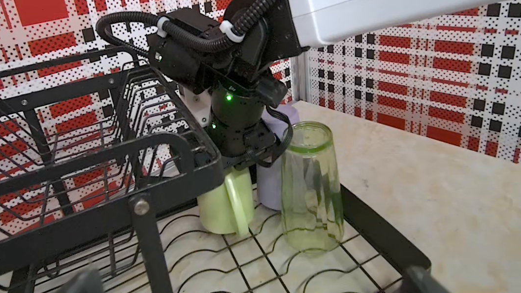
Question: How far left or right should I steer the arm to line up with the pale green mug, in cm? Reply in plain English.
Answer: Around 2.6 cm left.

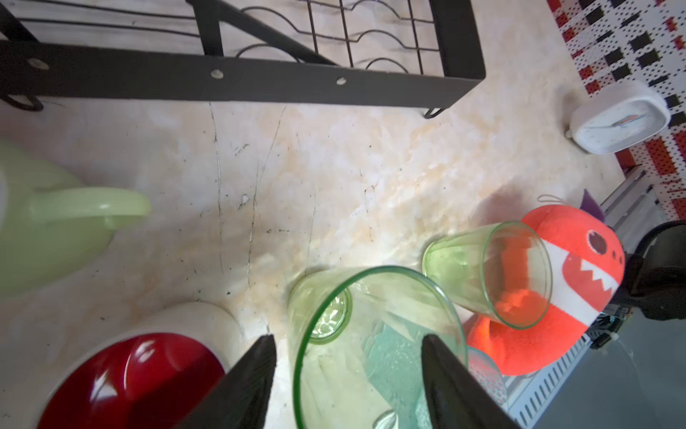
Question: How far left or right should I steer the arm to line up with the green mug, in cm? Reply in plain English.
Answer: Around 13.0 cm left.

